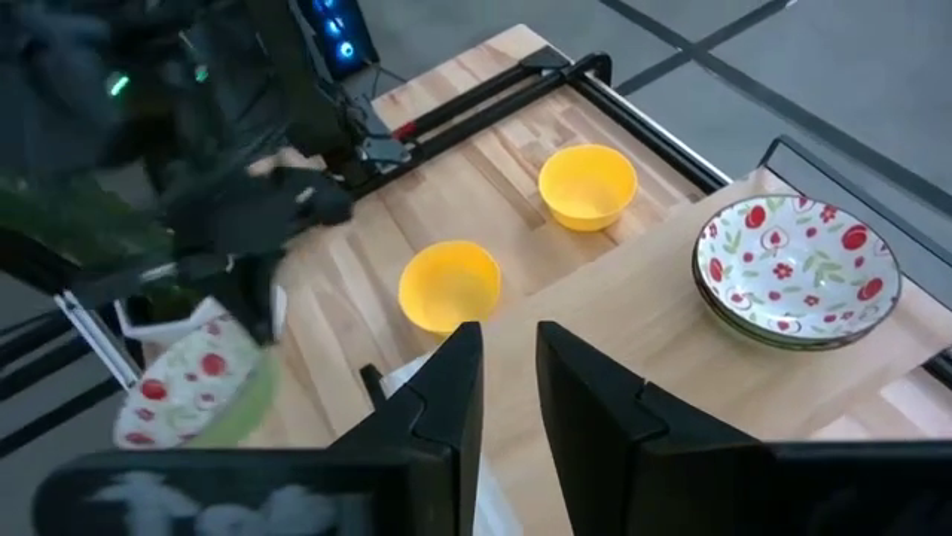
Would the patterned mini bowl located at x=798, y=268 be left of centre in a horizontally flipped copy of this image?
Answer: Yes.
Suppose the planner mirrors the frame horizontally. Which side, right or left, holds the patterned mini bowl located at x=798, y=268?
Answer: Left.
